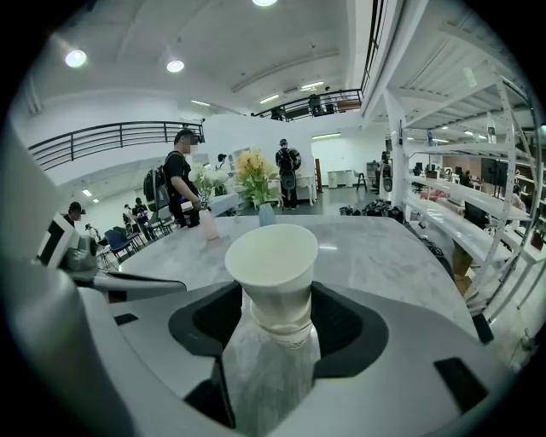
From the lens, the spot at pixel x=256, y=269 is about 7.5 cm away.
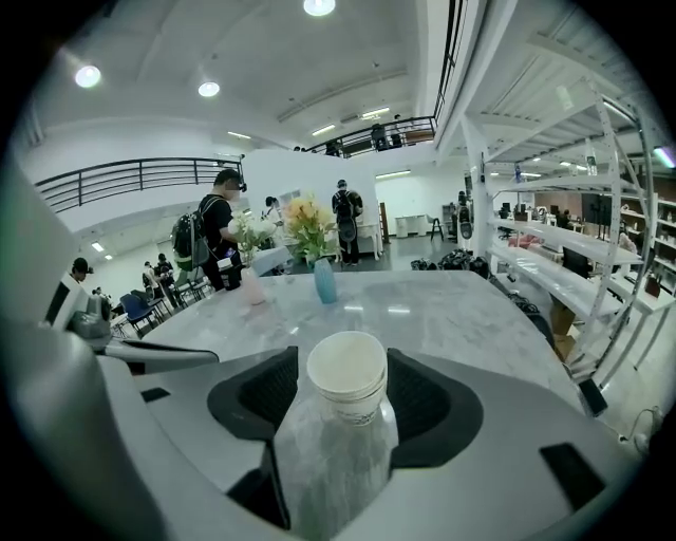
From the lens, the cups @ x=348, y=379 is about 11.6 cm away.
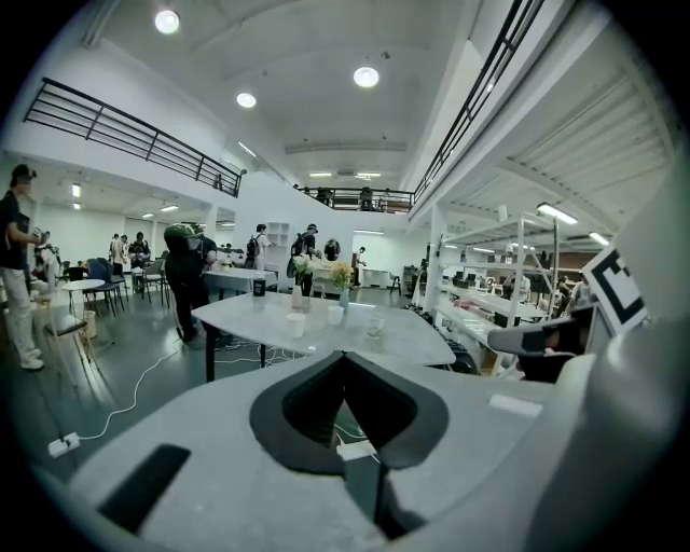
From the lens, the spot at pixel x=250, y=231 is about 424.9 cm away.
